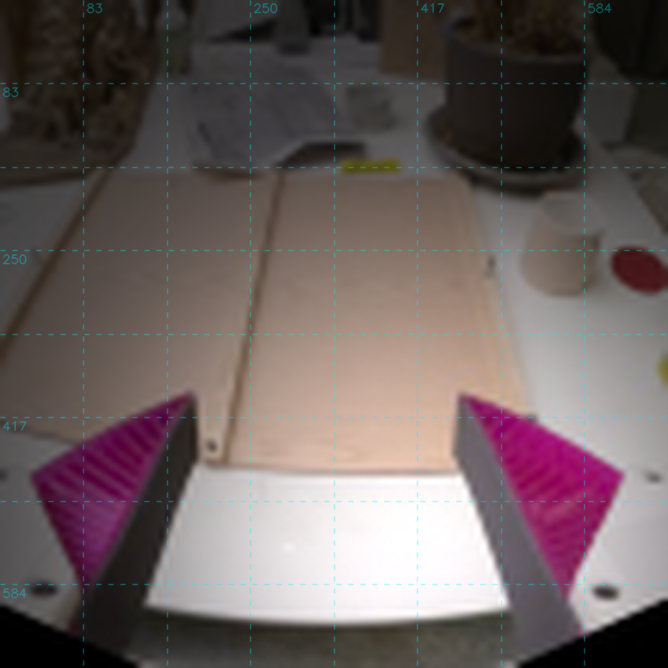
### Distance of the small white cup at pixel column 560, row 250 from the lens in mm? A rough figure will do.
Approx. 569 millimetres

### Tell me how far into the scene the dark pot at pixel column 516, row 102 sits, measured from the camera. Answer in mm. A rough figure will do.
Approx. 662 millimetres

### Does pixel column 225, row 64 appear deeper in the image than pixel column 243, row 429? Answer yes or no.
Yes

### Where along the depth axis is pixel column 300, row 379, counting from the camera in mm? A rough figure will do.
Approx. 535 millimetres

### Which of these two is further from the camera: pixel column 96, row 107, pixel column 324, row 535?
Pixel column 96, row 107

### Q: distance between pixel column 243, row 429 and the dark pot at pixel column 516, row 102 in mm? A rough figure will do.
Approx. 547 millimetres

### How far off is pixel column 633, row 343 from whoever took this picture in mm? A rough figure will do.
Approx. 561 millimetres

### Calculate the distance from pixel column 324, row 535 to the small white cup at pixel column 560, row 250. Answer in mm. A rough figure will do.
Approx. 390 millimetres

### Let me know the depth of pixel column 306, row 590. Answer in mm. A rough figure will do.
Approx. 398 millimetres

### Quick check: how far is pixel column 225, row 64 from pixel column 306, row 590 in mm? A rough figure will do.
Approx. 1047 millimetres

